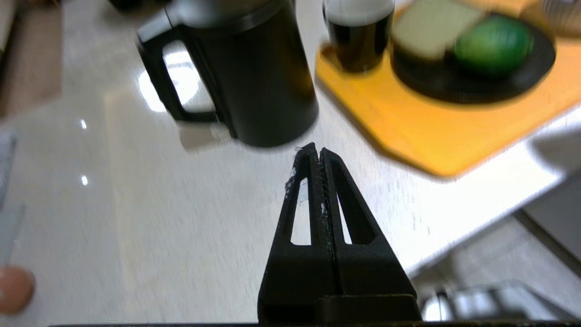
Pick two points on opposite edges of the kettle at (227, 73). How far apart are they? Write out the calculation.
Real size ≈ 18.9 cm
Edges: (147, 73), (310, 73)
Size in pixels = 310 - 147 = 163 px
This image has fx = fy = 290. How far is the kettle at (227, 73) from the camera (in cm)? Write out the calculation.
Distance from the camera = focal length · real size / size in pixels = 290 · 18.9 / 163 = 33.6 cm
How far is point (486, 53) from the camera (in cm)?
37.7
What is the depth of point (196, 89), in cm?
53.2
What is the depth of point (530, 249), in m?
1.043
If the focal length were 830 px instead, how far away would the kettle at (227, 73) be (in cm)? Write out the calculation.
Distance from the camera = focal length · real size / size in pixels = 830 · 18.9 / 163 = 96.2 cm
